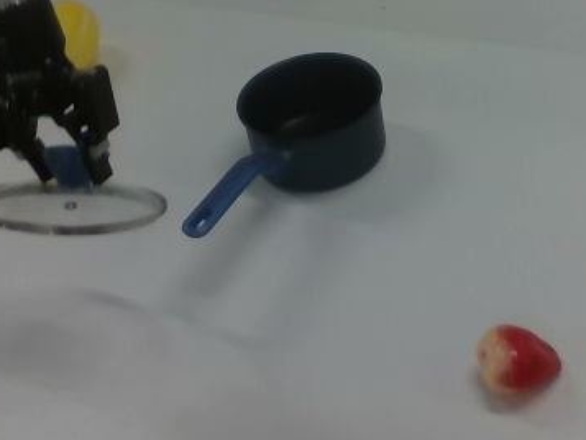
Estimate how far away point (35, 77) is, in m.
0.852
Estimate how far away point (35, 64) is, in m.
0.841
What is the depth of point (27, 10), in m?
0.822
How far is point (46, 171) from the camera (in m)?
0.908
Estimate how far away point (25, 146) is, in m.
0.891
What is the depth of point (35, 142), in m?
0.902
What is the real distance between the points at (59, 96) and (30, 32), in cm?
6.2
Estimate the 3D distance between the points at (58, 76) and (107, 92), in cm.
4.3
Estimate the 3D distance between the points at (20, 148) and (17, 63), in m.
0.103
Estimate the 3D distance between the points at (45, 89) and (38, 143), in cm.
7.6
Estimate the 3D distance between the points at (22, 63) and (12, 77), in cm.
4.4
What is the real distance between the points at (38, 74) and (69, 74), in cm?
2.8
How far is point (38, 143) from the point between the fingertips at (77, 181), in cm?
5.0
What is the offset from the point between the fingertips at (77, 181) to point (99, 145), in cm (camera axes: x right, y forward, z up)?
2.7, -3.1, 3.5
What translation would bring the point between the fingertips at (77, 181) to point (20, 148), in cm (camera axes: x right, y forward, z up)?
-4.9, -0.9, 3.0
